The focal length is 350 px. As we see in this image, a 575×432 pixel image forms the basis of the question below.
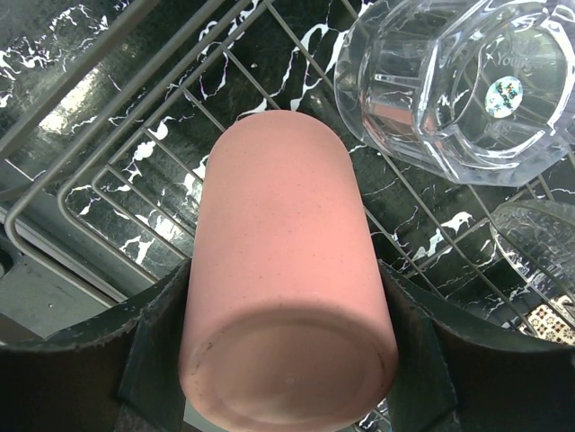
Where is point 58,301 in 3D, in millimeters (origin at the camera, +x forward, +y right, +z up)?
(248, -166, -58)

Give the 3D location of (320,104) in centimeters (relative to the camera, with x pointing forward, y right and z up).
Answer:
(21.7, 1.8, 7.1)

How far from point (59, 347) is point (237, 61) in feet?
0.612

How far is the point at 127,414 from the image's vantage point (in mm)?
70

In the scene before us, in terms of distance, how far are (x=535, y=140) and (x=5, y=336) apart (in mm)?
337

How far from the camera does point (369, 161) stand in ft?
0.776

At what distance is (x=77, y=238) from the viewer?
0.234 meters

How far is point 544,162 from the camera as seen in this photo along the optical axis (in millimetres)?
124

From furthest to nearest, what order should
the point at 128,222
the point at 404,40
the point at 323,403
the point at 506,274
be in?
the point at 506,274, the point at 128,222, the point at 404,40, the point at 323,403

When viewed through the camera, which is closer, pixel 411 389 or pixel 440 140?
pixel 411 389

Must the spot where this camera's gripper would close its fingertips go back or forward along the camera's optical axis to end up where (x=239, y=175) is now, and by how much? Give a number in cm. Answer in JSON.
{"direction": "back", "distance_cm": 2.0}

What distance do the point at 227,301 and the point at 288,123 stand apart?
92 mm

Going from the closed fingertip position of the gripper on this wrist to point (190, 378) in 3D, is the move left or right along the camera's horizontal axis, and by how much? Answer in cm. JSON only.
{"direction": "left", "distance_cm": 2.5}

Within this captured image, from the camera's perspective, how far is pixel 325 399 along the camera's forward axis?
10.1cm

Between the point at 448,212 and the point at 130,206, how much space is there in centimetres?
22.4

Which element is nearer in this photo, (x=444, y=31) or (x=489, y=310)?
(x=444, y=31)

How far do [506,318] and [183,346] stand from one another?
31.8cm

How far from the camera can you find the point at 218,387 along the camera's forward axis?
9.5 cm

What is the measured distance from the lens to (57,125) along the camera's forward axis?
0.203m

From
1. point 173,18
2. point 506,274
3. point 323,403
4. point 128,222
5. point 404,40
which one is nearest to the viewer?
point 323,403

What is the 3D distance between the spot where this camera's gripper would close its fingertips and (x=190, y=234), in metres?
0.115

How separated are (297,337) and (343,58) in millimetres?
175

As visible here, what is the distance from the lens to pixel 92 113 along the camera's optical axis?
203 millimetres

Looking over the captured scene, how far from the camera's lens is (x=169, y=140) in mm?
215

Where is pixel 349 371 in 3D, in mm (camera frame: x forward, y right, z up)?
(96, 16, -41)

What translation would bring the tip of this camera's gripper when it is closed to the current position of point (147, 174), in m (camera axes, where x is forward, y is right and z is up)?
(0.072, -0.089, 0.048)

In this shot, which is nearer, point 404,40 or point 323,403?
point 323,403
